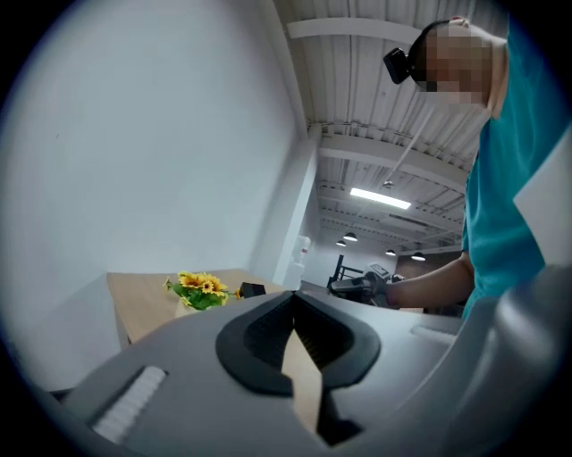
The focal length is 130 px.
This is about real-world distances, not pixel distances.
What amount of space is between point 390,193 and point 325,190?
1.562m

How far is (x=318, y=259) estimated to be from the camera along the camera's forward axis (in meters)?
4.684

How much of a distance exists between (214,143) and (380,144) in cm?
198.9

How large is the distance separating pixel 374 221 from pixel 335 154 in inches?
130.21

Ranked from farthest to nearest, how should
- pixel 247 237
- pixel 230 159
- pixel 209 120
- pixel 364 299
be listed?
1. pixel 247 237
2. pixel 230 159
3. pixel 209 120
4. pixel 364 299

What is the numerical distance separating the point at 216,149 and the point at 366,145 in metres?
1.832

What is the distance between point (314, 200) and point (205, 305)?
3.280 metres

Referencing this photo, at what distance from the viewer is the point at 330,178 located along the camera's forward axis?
2.917 meters

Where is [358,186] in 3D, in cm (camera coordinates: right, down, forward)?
(163.5, -93.3, 282.6)

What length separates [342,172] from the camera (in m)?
2.542

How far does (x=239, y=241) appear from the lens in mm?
1059

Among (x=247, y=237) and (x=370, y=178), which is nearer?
(x=247, y=237)

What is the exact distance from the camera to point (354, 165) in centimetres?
220.4

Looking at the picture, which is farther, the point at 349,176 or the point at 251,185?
the point at 349,176

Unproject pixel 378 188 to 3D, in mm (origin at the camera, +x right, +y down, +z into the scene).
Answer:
(1942, -830, 2514)

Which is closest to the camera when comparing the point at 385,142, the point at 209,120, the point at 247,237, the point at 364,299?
the point at 364,299

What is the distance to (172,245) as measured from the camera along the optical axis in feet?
1.757

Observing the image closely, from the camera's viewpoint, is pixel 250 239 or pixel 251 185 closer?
pixel 251 185

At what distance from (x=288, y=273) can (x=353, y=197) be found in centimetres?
253.5

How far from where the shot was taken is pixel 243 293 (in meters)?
0.529

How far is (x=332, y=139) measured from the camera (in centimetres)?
166.7

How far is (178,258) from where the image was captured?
578 millimetres

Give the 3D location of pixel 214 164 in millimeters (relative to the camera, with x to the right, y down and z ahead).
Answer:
(-402, -345, 647)
